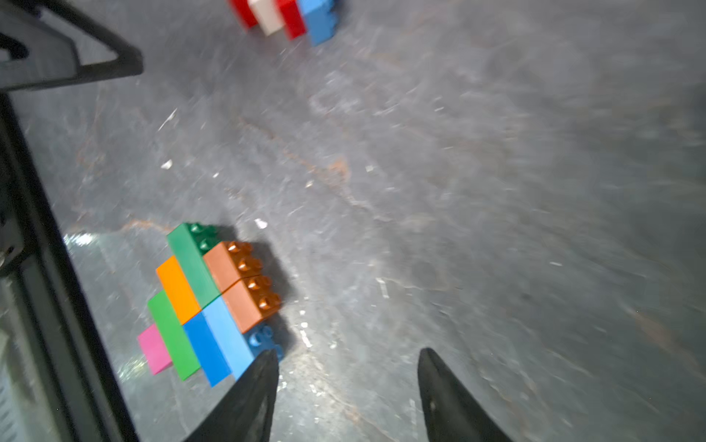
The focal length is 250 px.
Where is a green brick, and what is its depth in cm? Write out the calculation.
Location: (177, 344)
Edges: (155, 295), (191, 374)
Size in the image = sqrt((191 - 155)^2 + (374 - 295)^2) = 87 px
Physical size: about 6.4 cm
Depth = focal length * physical size / size in the image = 250 * 6.4 / 87 = 18.4 cm
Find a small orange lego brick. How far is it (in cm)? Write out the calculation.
Location: (231, 264)
Edges: (222, 242), (241, 278)
Size in the image = sqrt((241 - 222)^2 + (278 - 242)^2) = 41 px
Physical size: about 3.0 cm
Depth = focal length * physical size / size in the image = 250 * 3.0 / 41 = 18.3 cm
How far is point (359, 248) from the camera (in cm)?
20.2
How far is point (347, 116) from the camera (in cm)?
21.6
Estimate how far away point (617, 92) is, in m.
0.181
